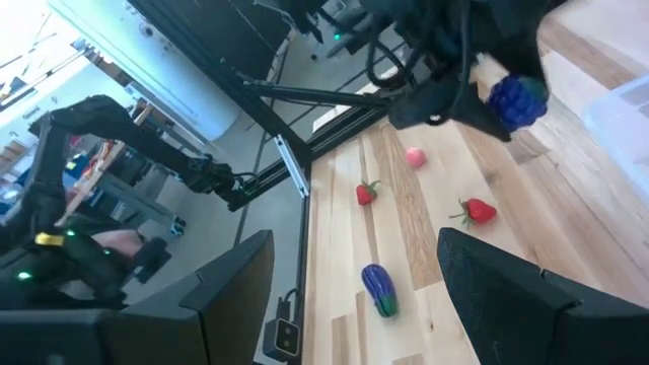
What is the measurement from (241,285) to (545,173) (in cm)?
43.1

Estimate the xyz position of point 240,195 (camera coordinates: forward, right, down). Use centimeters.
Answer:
(87.9, -22.5, 2.9)

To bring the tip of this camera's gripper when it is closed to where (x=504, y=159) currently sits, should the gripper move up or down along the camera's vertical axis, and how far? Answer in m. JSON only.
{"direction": "up", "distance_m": 0.052}

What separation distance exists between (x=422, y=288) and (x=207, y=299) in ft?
1.287

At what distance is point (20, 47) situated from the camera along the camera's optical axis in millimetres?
3699

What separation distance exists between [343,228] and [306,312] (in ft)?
0.493

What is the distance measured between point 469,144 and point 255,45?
385.6 centimetres

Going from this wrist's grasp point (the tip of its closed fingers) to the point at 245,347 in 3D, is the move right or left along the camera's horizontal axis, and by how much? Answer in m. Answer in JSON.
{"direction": "left", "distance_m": 0.030}

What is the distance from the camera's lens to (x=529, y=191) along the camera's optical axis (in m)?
0.397

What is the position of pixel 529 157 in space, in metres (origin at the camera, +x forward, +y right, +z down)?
(0.423, 0.264, -0.034)

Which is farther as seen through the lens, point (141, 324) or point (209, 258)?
point (209, 258)

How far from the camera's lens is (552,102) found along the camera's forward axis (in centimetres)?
45.0

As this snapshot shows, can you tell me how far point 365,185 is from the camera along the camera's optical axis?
0.568 m

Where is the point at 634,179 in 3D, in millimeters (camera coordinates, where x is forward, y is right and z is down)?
(261, 247, -3)

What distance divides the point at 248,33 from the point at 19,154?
2.953 metres

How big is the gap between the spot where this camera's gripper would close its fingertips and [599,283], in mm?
316

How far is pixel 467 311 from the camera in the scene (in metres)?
0.088

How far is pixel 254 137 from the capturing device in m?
3.622

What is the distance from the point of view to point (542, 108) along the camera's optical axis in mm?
287

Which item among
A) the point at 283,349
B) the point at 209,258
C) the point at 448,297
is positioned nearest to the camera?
the point at 448,297

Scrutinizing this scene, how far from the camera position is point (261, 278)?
0.090m

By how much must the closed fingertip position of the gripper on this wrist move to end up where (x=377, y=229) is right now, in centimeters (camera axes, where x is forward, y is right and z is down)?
(41.1, 7.2, 5.3)

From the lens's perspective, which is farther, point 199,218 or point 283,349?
point 199,218

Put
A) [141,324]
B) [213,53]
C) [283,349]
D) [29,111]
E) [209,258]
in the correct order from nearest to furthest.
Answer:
[141,324] < [283,349] < [213,53] < [209,258] < [29,111]

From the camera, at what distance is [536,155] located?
419 millimetres

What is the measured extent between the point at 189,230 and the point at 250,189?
8.887 feet
